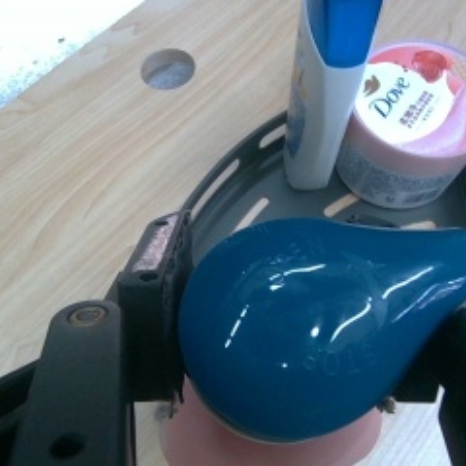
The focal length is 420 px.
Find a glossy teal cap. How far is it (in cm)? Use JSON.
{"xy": [321, 298], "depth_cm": 7.5}
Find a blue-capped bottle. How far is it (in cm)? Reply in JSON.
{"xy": [338, 22], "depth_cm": 18.7}
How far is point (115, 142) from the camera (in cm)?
35.3
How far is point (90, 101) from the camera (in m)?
0.372
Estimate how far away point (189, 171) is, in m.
0.337
